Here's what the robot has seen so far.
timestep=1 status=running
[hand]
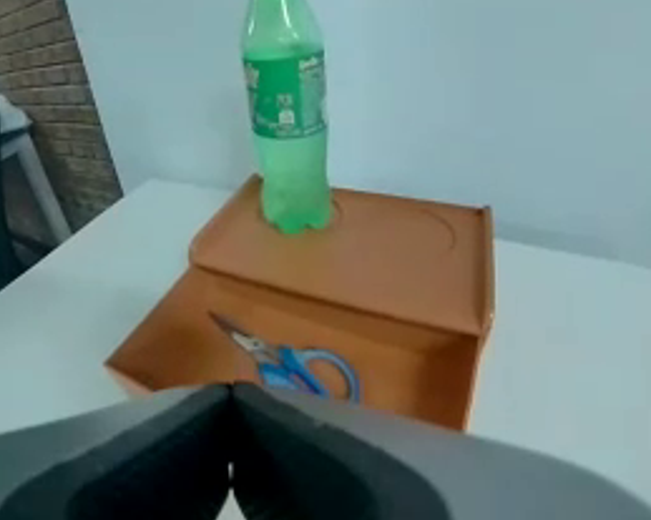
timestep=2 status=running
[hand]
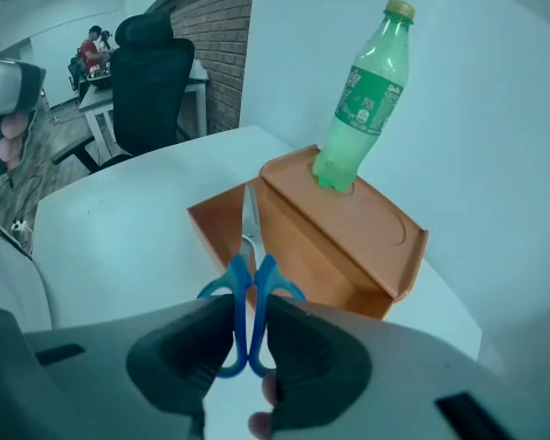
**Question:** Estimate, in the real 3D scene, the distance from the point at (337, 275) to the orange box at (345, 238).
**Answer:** 63 mm

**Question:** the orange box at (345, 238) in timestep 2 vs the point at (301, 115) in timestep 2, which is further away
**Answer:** The point at (301, 115) in timestep 2

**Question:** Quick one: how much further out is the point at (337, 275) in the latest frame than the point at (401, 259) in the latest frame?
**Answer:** 36 mm

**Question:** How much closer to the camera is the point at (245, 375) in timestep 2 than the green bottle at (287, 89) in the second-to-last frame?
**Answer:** 92 mm

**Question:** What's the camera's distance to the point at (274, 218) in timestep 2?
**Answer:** 275 mm

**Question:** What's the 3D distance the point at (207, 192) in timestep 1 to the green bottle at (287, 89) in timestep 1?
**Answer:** 327 mm

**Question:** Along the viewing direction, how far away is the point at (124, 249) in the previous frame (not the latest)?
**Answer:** 428 mm

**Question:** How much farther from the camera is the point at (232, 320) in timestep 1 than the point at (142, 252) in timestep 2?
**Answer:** 137 mm

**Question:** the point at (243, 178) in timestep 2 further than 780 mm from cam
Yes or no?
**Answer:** No

